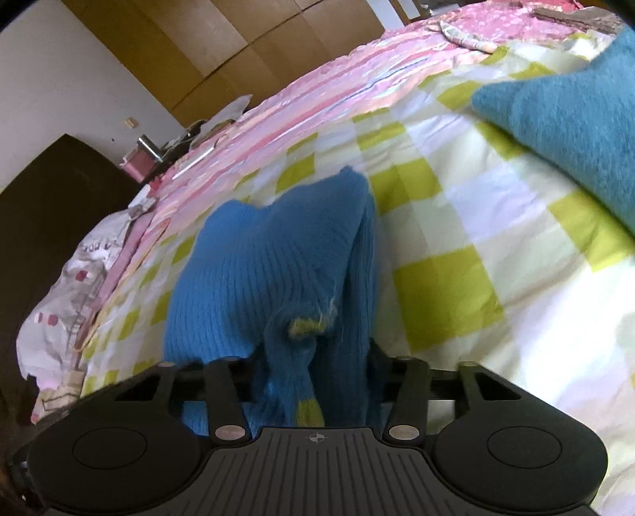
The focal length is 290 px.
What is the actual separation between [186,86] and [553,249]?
241.0cm

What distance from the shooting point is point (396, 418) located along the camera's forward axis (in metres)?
0.061

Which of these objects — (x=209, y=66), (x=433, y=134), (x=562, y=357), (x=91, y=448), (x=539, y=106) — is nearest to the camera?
(x=91, y=448)

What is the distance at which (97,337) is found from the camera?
50.7cm

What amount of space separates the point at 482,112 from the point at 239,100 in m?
1.477

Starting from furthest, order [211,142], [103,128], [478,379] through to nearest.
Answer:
[103,128], [211,142], [478,379]

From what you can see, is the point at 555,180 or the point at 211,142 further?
the point at 211,142

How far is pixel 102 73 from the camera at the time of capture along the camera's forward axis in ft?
4.299

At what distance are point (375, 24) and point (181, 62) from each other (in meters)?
1.397

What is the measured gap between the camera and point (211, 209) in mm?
483

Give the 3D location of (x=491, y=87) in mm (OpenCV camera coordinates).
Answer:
(135, -145, 167)

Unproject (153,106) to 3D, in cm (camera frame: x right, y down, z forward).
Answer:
(-126.8, -129.5, 176.4)

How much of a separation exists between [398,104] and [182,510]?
427 mm

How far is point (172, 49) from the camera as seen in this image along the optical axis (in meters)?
1.491

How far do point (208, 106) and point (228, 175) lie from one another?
5.962 ft

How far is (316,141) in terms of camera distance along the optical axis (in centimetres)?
38.2

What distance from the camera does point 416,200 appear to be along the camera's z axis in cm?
20.9

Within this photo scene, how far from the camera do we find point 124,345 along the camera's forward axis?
0.373 meters

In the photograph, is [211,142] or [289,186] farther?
[211,142]

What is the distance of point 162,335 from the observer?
0.318 meters

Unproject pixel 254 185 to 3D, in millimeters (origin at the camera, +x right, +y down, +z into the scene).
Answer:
(-92, -130, 415)

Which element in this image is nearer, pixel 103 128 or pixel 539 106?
pixel 539 106

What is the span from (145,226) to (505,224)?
0.946m
